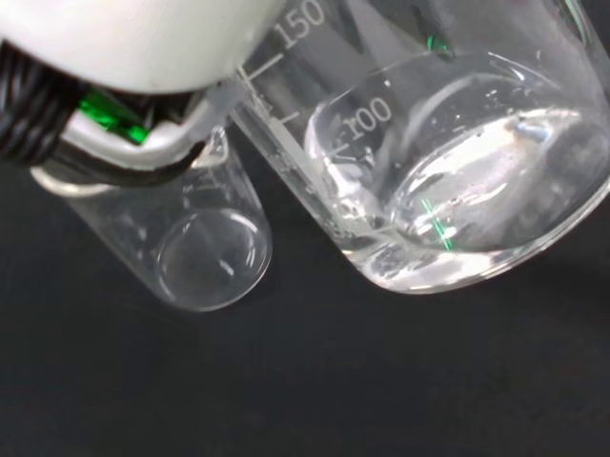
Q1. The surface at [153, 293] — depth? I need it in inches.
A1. 11.2 inches

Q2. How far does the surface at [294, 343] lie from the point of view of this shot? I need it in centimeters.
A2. 25.5 centimeters

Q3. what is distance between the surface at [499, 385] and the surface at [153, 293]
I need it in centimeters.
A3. 16.2 centimeters

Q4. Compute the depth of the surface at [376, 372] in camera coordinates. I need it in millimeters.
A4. 240 millimeters

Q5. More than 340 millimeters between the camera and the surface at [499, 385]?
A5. nope

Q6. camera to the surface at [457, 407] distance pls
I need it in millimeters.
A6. 226 millimeters

